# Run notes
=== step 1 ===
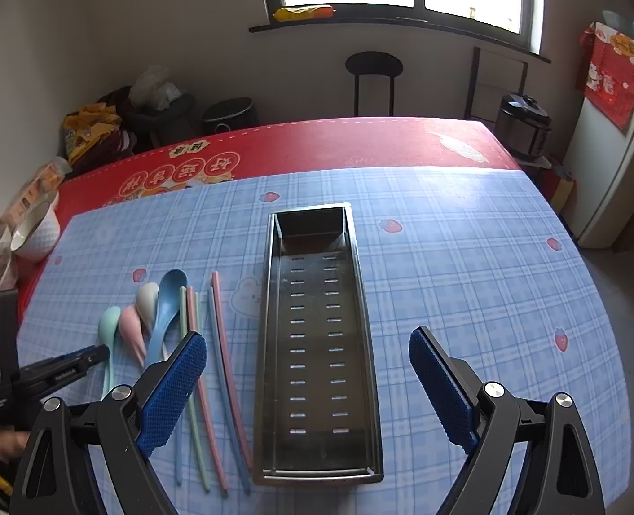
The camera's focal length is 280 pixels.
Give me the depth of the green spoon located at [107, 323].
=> Approximately 27.5 cm
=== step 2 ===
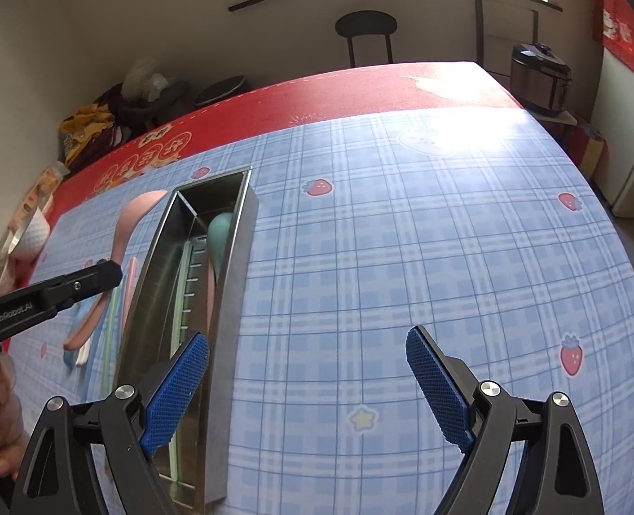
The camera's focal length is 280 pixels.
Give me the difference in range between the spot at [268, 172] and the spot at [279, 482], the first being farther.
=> Approximately 16.9 cm
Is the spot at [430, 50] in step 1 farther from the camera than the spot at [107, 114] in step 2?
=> Yep
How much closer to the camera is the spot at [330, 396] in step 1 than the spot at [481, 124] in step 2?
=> 4.7 cm
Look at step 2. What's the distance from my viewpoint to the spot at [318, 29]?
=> Approximately 84.9 cm
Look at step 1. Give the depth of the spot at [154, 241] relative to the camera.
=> Approximately 36.9 cm
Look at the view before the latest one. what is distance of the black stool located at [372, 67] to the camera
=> Approximately 95.1 cm
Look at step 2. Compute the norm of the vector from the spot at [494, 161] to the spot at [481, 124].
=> Approximately 7.9 cm
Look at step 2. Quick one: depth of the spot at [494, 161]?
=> Approximately 23.7 cm
